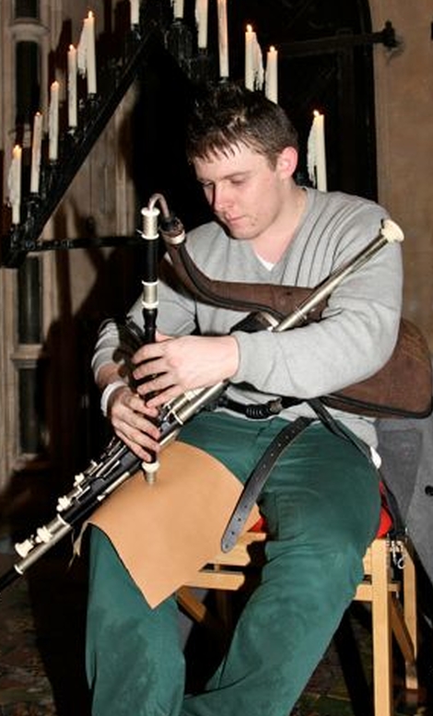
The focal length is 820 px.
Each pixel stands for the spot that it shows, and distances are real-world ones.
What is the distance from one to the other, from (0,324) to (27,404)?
18.6 inches

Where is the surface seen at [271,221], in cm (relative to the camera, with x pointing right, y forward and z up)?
(13, 198, 33)

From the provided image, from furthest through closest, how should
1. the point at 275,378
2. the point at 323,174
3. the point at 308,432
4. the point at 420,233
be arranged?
the point at 420,233, the point at 323,174, the point at 308,432, the point at 275,378

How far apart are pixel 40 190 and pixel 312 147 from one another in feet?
3.98

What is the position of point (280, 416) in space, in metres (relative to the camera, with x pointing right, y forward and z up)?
(0.15, 1.97, -0.14)

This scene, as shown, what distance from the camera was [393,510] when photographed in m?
2.02

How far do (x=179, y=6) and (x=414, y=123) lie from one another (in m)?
1.99

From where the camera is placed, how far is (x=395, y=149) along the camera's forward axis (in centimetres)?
472

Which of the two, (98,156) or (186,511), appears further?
(98,156)

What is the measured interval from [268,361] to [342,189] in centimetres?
355

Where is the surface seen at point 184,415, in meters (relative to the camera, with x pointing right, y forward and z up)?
(-0.07, 1.72, -0.12)

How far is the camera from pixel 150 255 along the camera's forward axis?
1.62 metres

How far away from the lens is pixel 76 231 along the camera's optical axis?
15.8ft

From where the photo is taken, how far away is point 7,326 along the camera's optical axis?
15.2 ft

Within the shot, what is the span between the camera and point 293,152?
1.98 metres

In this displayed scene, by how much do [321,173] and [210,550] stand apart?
1.79 metres

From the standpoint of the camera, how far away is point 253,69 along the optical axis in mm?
2968

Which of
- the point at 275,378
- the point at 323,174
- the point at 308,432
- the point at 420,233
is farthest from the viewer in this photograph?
the point at 420,233

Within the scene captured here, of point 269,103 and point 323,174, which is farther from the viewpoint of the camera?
point 323,174

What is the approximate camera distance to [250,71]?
295 cm

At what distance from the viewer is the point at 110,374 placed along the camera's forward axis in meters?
2.06

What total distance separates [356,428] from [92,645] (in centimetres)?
78

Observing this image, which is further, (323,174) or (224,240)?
(323,174)
